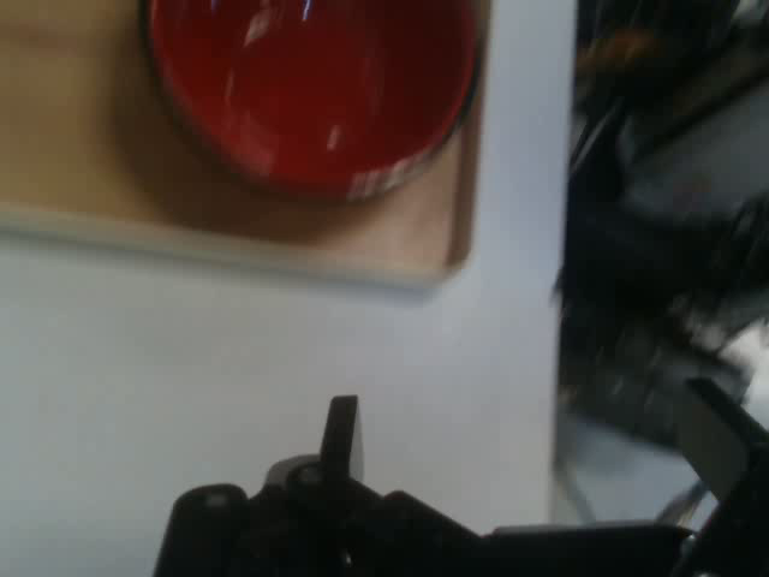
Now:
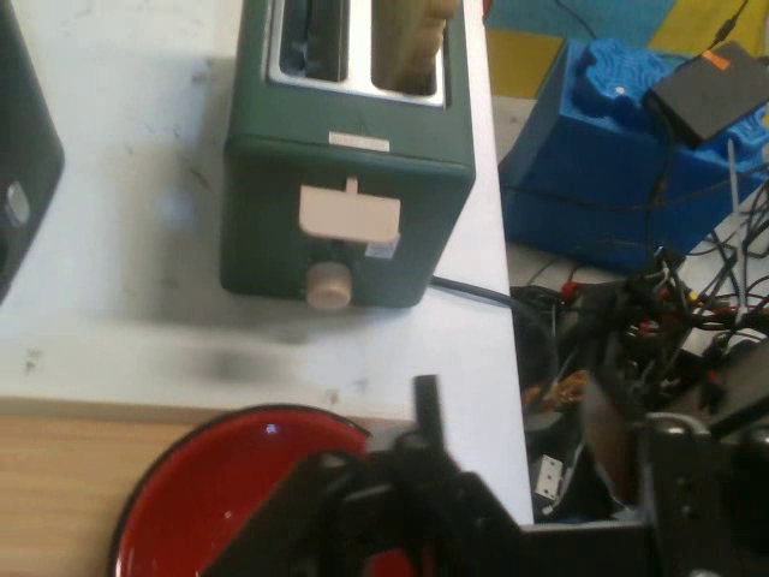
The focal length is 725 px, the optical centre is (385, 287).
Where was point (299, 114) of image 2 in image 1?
out of view
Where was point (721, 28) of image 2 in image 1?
out of view
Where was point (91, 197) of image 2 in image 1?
out of view
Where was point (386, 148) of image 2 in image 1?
out of view
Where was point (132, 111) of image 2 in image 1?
out of view
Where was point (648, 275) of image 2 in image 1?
out of view
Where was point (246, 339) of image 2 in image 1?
out of view
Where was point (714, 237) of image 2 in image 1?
out of view
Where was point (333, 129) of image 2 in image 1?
out of view
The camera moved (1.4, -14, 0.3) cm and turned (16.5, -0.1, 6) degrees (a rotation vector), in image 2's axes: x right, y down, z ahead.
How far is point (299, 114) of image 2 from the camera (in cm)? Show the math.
In image 1: out of view, so can't triangulate
Estimated depth ≈ 35.9 cm
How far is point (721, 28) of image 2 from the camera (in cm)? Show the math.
In image 1: out of view, so can't triangulate
Estimated depth ≈ 127.4 cm
